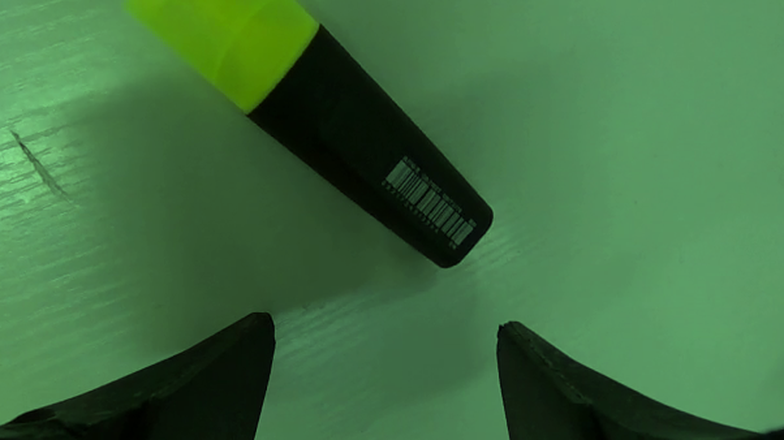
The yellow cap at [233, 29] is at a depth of 4.3 in.
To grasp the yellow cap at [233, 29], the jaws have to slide left.
